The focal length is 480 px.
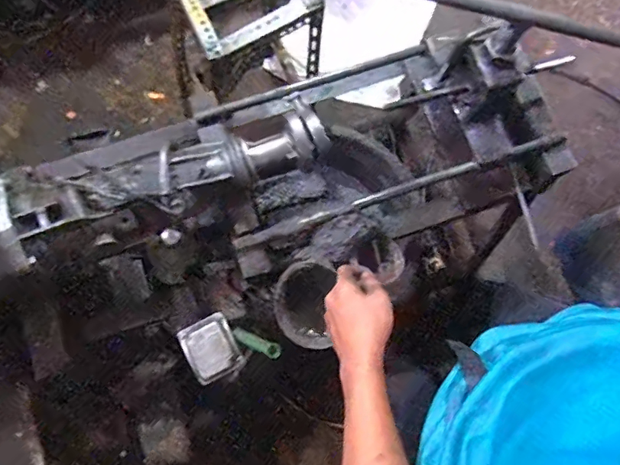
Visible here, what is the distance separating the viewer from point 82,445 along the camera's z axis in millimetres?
1209

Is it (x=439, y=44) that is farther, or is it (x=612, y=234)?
(x=612, y=234)

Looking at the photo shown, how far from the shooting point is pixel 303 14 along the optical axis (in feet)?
3.045

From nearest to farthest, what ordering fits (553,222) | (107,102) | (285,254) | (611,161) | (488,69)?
(488,69), (285,254), (553,222), (107,102), (611,161)

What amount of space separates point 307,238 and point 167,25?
1.088m

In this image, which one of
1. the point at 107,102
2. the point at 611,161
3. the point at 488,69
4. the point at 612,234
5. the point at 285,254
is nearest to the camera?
the point at 488,69

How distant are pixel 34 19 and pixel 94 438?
1.241 m

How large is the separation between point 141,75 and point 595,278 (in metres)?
1.431

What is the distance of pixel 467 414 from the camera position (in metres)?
0.423

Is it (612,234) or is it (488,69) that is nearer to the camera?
(488,69)

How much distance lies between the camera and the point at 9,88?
1.524 m

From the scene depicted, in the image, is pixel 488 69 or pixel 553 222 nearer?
pixel 488 69

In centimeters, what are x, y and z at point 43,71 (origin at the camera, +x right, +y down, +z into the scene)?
(-84.9, -51.4, 153.4)

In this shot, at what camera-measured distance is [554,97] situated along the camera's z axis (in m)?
1.538

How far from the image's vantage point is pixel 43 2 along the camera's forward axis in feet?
4.787

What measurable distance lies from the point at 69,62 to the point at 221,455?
50.35 inches

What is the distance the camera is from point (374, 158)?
1248 mm

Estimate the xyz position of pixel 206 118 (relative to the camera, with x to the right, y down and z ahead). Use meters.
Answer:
(-0.157, -0.173, 0.726)

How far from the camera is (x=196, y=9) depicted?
0.934 meters

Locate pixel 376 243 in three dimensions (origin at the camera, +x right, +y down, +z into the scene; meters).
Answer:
(0.103, 0.017, 0.743)

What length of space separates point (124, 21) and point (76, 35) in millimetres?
165

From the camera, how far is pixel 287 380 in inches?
51.69

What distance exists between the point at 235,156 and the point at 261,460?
94.7 centimetres
